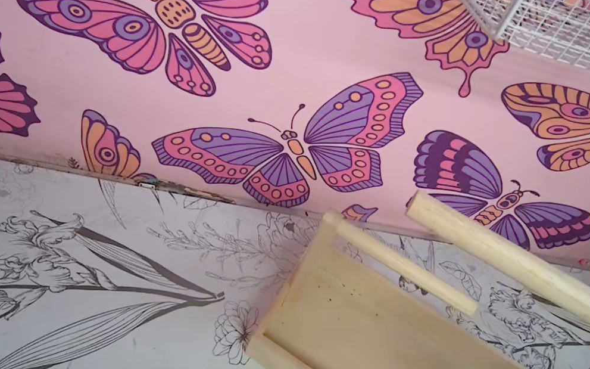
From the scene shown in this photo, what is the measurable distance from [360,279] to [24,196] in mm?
391

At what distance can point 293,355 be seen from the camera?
1.337ft

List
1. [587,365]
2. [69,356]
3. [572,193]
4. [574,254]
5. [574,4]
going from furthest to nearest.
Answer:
[574,254]
[572,193]
[587,365]
[574,4]
[69,356]

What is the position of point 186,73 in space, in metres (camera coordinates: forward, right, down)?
(0.455, -0.122, -0.117)

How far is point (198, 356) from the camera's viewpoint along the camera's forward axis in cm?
38.9

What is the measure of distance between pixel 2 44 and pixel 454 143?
1.747ft

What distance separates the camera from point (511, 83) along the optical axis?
0.474 m

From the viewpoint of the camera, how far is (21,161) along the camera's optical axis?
0.514 metres

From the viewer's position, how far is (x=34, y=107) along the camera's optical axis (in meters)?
0.471

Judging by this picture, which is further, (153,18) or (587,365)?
(587,365)

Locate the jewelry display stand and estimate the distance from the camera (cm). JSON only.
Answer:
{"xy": [400, 360], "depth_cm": 44.0}

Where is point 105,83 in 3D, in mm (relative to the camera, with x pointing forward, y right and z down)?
(458, -214, -107)

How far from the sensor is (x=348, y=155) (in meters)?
0.532

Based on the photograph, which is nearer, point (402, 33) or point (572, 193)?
point (402, 33)

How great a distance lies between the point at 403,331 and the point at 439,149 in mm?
224

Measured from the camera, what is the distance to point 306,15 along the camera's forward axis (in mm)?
420

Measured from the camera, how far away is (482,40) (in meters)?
0.440

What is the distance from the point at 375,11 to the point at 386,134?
0.491ft
